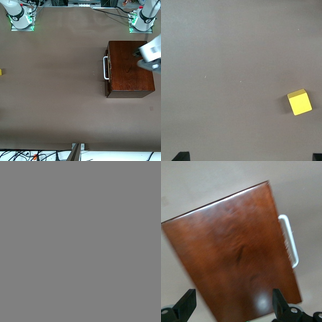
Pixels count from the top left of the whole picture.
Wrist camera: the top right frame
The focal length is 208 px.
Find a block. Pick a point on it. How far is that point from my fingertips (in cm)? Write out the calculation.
Where the fingertips would meet: pixel (253, 158), depth ≈ 16.4 cm
Block: pixel (299, 103), depth ≈ 54.2 cm
Forward = object depth − fingertip depth = 54.2 − 16.4 = 37.8 cm
Right of the fingertips ≈ 9.6 cm
Down from the fingertips ≈ -0.7 cm
Total distance = √(forward² + right² + down²) = √(37.8² + 9.6² + (-0.7)²) = 39.0 cm
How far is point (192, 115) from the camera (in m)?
0.597
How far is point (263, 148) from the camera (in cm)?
61.4
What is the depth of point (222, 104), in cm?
59.1
